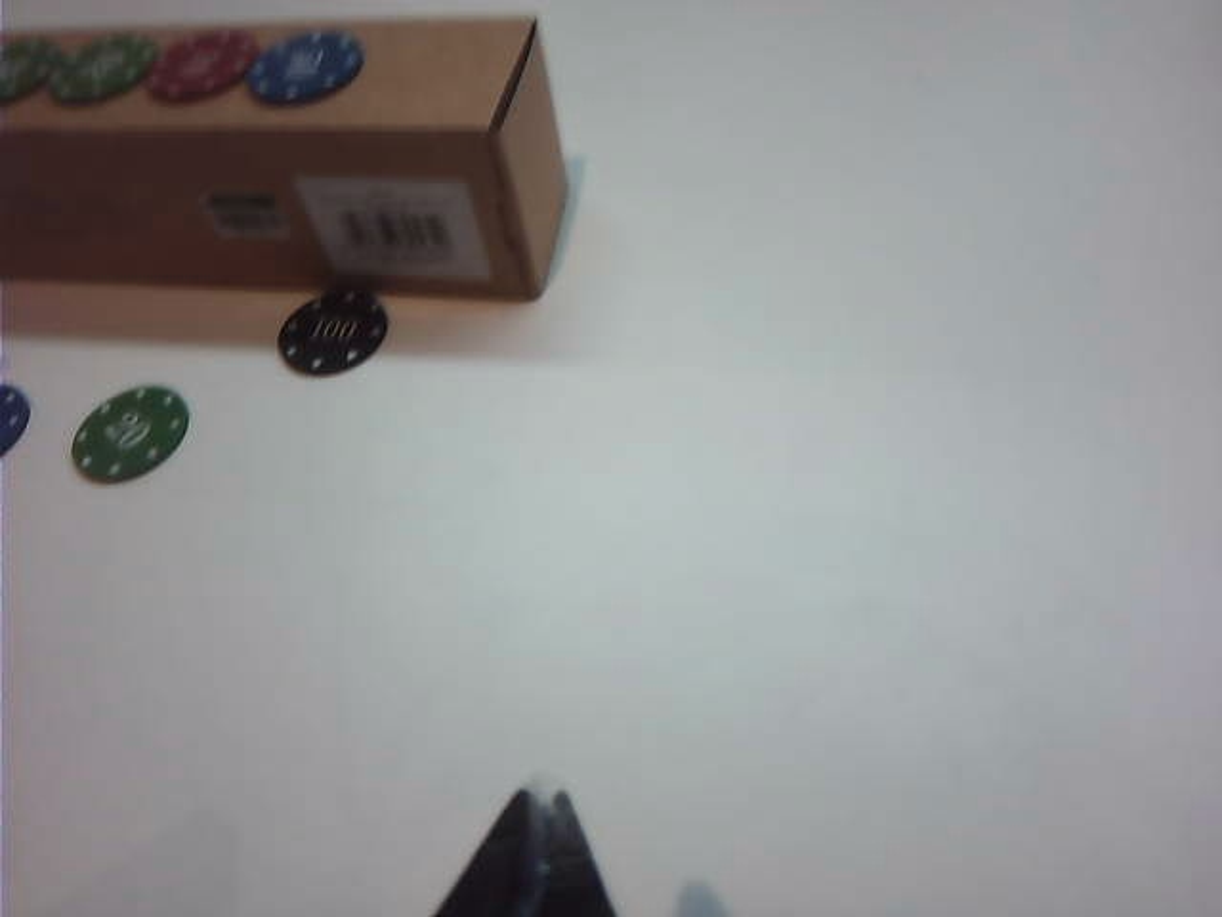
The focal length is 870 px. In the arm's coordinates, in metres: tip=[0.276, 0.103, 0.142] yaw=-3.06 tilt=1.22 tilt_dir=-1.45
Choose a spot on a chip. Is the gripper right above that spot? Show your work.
Chip: pixel (333, 333)
Spot straight below the gripper: below the image
Gap right in the image ≈ -0.112 m
Gap up in the image ≈ 0.196 m
Image right, in the arm's axes = (cos(yaw), sin(yaw)) = (cos(-3.06), sin(-3.06)) = (-0.997, -0.082)
Image up, in the arm's axes = (-sin(yaw), cos(yaw)) = (0.082, -0.997)
Move = gap right * image right + gap up * image up = -0.112 * (-0.997, -0.082) + 0.196 * (0.082, -0.997) = (0.128, -0.186) m
Goal = tip + move = (0.276, 0.103) + (0.128, -0.186) = (0.404, -0.083) m
Distance to move = sqrt(0.128^2 + (-0.186)^2) = 0.226 m
Lined up (within 0.02 m)? 0.226 >= 0.02, so no
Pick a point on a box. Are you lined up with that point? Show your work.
Box: pixel (115, 213)
Spot straight below the gripper: below the image
Gap right in the image ≈ -0.186 m
Gap up in the image ≈ 0.228 m
Image right, in the arm's axes = (cos(yaw), sin(yaw)) = (cos(-3.06), sin(-3.06)) = (-0.997, -0.082)
Image up, in the arm's axes = (-sin(yaw), cos(yaw)) = (0.082, -0.997)
Move = gap right * image right + gap up * image up = -0.186 * (-0.997, -0.082) + 0.228 * (0.082, -0.997) = (0.204, -0.212) m
Goal = tip + move = (0.276, 0.103) + (0.204, -0.212) = (0.480, -0.109) m
Distance to move = sqrt(0.204^2 + (-0.212)^2) = 0.294 m
Lined up (within 0.02 m)? 0.294 >= 0.02, so no
